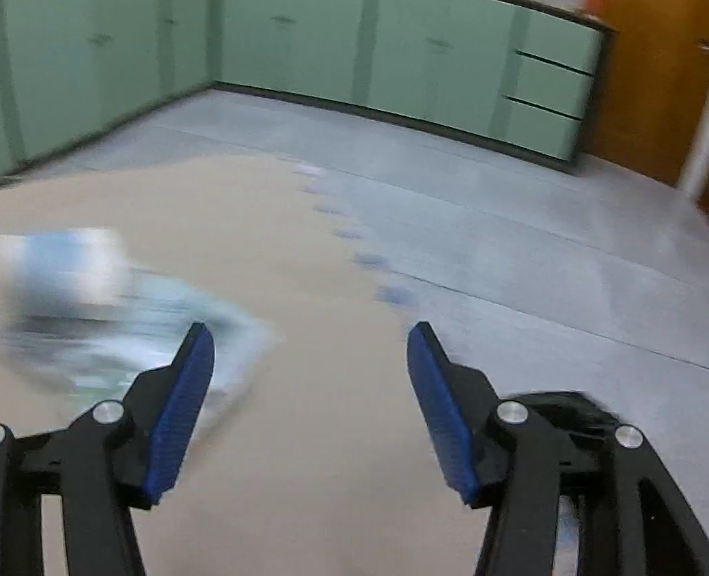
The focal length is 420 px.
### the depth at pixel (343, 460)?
0.189 meters

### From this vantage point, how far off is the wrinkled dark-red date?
No wrinkled dark-red date in view

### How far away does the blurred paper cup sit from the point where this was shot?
0.199 meters

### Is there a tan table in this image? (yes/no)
Yes

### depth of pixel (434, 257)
1.209 meters

